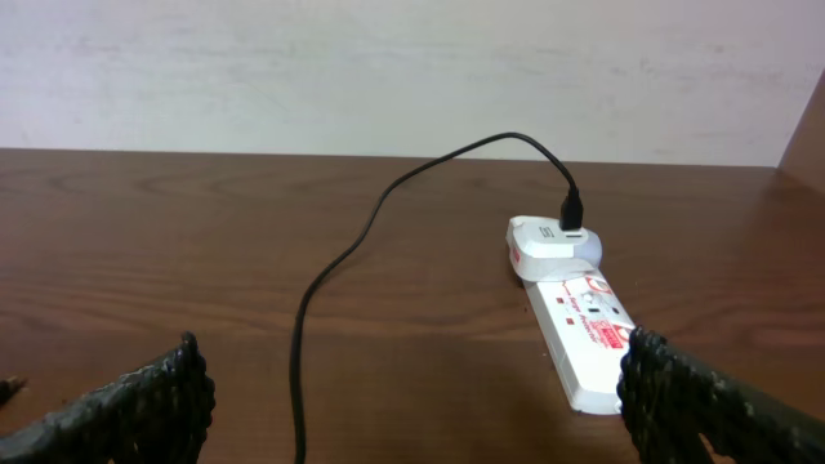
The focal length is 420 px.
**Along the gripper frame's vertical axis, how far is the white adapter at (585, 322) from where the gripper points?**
down 4.5 in

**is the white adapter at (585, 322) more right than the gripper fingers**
yep

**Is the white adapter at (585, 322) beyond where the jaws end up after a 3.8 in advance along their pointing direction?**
yep

